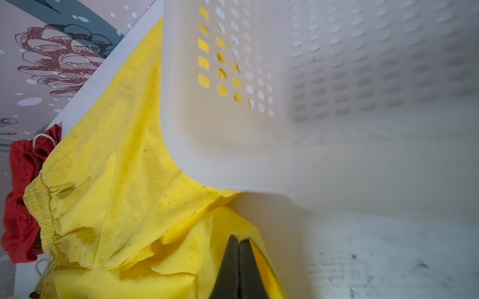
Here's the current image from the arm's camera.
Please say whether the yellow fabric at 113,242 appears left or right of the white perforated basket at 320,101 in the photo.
left
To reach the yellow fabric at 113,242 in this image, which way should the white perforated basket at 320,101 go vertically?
down
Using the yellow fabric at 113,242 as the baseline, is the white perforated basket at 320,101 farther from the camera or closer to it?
closer
